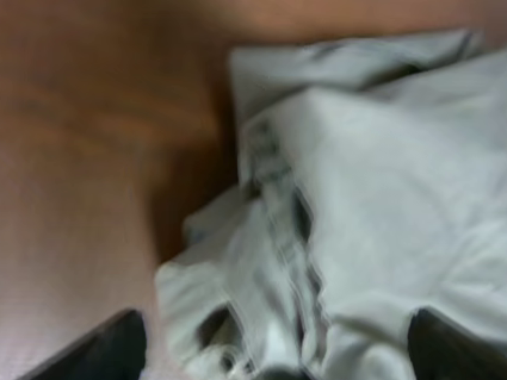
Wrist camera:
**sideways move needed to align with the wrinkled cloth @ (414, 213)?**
81 mm to the right

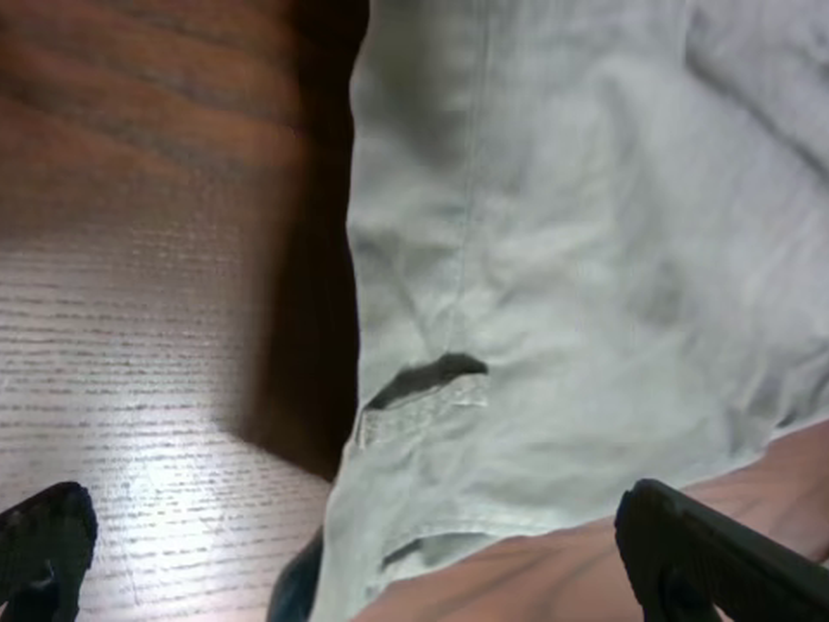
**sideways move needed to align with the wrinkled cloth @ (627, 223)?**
121 mm to the right

